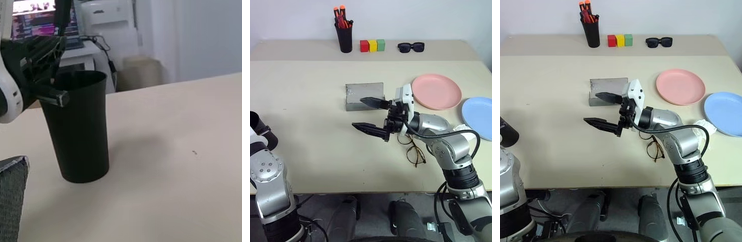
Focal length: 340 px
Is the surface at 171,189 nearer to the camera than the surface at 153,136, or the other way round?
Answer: surface at 171,189
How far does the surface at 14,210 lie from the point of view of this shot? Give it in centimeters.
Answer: 8.4
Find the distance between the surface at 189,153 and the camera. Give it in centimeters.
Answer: 42.3
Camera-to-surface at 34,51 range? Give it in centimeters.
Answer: 31.4
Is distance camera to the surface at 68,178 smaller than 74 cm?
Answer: yes
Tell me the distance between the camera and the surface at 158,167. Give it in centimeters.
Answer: 40.0
